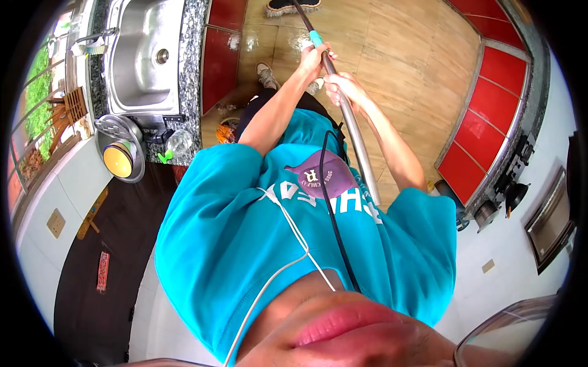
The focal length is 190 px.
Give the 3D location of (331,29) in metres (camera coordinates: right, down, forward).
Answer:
(0.245, -1.008, 0.939)

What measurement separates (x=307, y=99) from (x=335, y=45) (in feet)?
1.99

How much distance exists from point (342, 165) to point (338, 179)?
35 millimetres

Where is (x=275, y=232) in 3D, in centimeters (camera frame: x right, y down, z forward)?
(-2.2, 6.1, 21.1)

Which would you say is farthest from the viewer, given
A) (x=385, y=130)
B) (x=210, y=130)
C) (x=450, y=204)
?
(x=210, y=130)

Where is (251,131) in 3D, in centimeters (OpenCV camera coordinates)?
(-9.0, -10.0, 37.4)

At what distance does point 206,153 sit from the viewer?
1.072 ft

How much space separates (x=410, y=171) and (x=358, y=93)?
0.681 ft

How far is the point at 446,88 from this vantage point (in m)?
1.07

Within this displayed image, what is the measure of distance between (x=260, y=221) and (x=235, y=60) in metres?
1.18

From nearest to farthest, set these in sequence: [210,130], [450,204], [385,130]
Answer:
[450,204] < [385,130] < [210,130]

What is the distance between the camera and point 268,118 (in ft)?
1.25

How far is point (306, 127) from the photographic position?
1.553 feet

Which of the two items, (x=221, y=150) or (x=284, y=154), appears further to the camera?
(x=284, y=154)

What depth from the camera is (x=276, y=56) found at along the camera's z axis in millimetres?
1038

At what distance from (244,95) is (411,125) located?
1450 millimetres

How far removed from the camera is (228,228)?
0.20m

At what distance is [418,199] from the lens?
31.0 cm

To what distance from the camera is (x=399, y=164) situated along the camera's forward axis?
374 millimetres

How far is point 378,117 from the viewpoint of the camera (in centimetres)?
37.2

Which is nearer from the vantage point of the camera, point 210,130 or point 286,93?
point 286,93

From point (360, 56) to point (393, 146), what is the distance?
41.47 inches

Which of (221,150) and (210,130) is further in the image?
(210,130)
